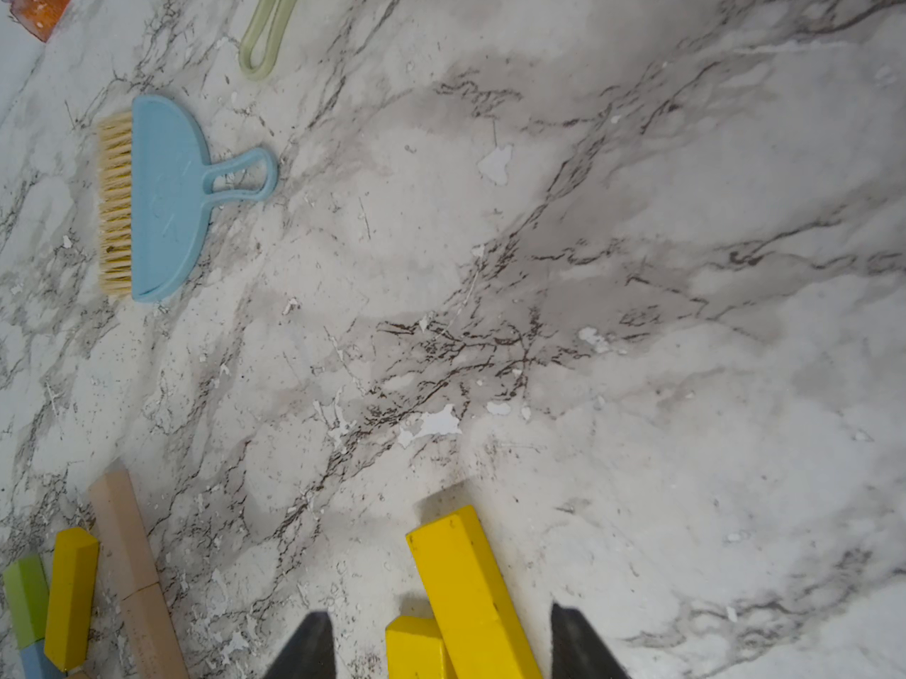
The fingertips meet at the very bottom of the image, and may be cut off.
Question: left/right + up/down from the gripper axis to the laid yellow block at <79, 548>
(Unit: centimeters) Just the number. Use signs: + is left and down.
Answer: +24.7, +16.5

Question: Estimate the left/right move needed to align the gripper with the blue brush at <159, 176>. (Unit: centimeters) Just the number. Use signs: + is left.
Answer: +17.2

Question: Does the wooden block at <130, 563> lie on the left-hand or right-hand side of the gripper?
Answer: left

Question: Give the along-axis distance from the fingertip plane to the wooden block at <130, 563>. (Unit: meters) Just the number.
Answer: 0.156

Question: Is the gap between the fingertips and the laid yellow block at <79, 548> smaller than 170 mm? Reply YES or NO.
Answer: NO

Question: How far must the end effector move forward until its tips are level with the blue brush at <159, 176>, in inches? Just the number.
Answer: 10.0

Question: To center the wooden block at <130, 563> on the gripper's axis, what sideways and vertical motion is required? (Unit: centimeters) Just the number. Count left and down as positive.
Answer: +19.3, +15.1

